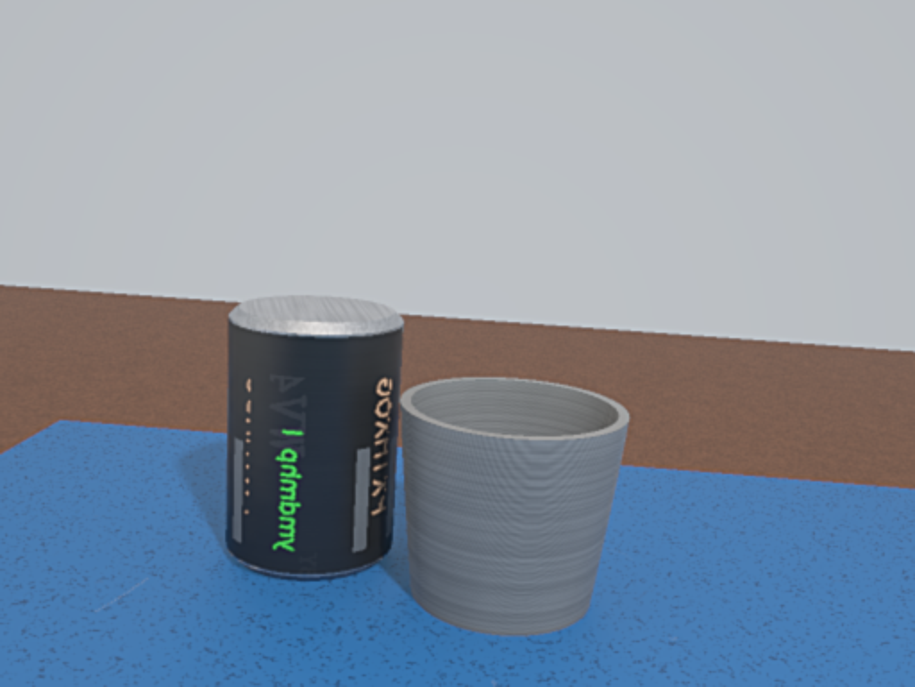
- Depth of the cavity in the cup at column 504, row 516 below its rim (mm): 78mm
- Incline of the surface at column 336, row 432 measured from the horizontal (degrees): 90°
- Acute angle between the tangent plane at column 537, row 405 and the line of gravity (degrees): 5°
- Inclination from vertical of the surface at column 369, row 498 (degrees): 0°
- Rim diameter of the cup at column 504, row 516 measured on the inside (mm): 84mm
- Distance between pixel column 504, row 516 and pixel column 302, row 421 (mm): 91mm
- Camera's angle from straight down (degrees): 78°
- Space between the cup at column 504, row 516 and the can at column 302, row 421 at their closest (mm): 7mm
